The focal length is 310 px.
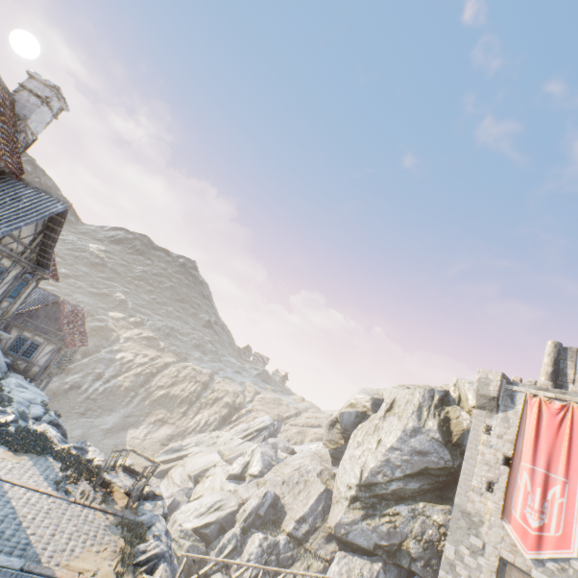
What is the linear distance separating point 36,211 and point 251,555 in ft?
95.1

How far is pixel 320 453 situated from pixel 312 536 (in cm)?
1048

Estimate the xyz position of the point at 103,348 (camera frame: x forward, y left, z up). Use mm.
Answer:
(58499, 34878, -11162)

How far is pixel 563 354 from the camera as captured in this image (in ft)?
80.5

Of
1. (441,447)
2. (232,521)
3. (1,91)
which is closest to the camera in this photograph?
(1,91)

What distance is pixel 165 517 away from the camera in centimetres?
1383

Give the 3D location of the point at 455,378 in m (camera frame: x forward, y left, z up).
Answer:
(29.82, -16.28, -8.79)

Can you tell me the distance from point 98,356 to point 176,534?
37.5 metres

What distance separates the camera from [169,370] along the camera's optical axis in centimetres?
6209

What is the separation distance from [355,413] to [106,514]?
27.0 m

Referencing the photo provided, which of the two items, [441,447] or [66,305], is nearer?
[441,447]

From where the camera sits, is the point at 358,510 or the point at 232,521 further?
the point at 232,521

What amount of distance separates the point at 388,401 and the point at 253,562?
18163 millimetres

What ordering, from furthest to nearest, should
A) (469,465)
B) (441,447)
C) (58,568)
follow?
(441,447), (469,465), (58,568)

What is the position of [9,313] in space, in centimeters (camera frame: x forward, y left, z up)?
(1712, 1533, -136)

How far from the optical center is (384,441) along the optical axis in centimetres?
2693

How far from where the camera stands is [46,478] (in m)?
12.5

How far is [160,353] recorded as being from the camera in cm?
6877

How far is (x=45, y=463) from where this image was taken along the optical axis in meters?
13.6

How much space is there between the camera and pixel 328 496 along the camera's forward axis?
2904 centimetres

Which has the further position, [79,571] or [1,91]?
[1,91]

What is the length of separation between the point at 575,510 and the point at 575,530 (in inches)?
36.4

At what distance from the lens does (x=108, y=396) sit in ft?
157
